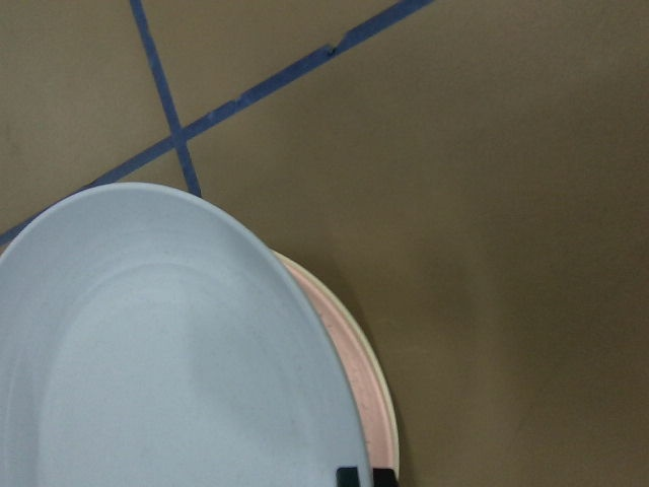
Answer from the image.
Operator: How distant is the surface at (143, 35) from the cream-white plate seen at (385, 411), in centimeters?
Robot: I get 30.4 cm.
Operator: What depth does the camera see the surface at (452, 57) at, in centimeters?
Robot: It's about 25.1 cm away.
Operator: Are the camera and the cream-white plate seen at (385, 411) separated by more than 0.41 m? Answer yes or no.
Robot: no
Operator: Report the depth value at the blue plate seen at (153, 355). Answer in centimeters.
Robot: Approximately 20.0 cm.
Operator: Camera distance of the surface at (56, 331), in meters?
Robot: Roughly 0.216 m from the viewpoint.
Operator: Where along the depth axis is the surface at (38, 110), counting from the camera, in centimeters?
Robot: Looks like 39.0 cm.
